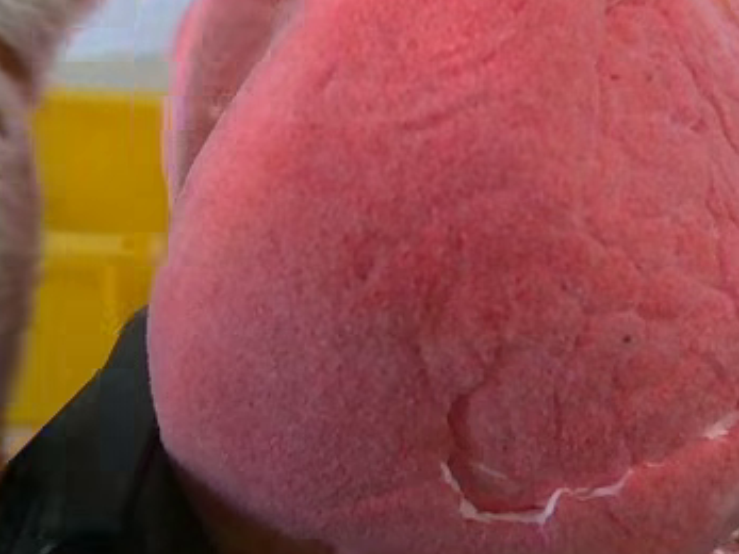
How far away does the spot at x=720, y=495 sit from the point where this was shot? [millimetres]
62 mm
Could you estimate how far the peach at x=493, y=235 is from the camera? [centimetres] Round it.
6 cm
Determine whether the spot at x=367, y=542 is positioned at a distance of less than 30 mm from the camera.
no
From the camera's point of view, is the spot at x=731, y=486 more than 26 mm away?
yes
